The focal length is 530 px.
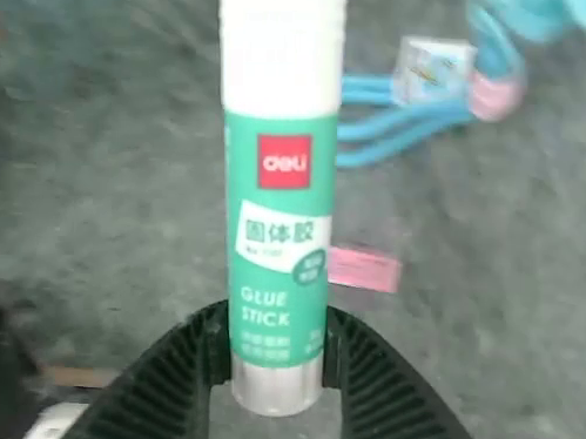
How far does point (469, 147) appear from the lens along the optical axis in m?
0.245

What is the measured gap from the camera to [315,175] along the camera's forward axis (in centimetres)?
10.3

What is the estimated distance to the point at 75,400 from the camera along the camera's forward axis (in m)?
0.252

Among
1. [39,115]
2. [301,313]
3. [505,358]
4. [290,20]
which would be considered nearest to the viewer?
[290,20]

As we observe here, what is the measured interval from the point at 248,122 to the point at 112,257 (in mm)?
164

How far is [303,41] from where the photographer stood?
0.307 ft

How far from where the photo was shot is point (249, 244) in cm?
10.8

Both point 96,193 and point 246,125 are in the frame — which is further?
point 96,193

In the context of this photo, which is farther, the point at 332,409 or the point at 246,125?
the point at 332,409

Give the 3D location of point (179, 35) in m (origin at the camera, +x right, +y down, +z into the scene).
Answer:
(-0.048, -0.077, 0.228)

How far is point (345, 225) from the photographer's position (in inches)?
9.70

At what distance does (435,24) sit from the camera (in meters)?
0.234

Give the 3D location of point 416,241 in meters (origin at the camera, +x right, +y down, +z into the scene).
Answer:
(0.059, 0.010, 0.250)

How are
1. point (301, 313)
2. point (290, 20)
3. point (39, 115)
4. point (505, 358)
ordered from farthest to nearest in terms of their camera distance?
point (505, 358) → point (39, 115) → point (301, 313) → point (290, 20)

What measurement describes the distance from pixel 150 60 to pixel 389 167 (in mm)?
114

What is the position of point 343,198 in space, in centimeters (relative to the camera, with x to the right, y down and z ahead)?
(2.3, -1.0, 24.4)

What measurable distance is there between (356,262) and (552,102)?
117mm

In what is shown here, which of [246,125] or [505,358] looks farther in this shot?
[505,358]

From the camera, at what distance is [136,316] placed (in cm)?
24.7

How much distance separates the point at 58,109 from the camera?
230mm

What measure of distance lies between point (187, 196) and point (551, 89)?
0.174 m

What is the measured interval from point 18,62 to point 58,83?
1.7 cm

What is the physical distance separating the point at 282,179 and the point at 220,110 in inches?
5.58
